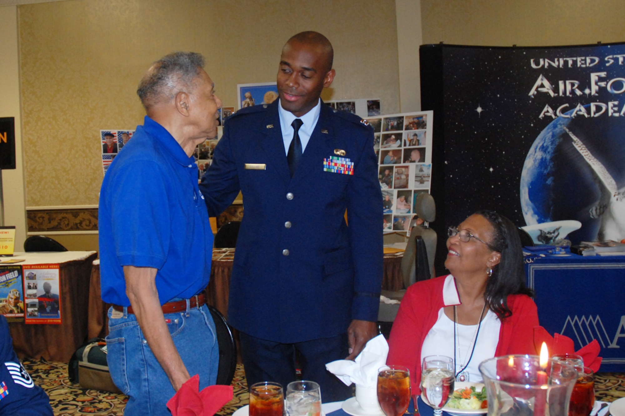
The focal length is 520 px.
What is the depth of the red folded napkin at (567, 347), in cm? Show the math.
Edges: (533, 336), (602, 358)
Physical size ≈ 17.3 cm
Size in pixels = √((602 − 533)² + (358 − 336)²) = 72 px
Depth = focal length × physical size / size in pixels = 520 × 17.3 / 72 = 124.9 cm
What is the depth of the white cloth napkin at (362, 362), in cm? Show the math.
Edges: (327, 369), (384, 338)
Physical size ≈ 14.8 cm
Size in pixels = √((384 − 327)² + (369 − 338)²) = 65 px
Depth = focal length × physical size / size in pixels = 520 × 14.8 / 65 = 118.4 cm
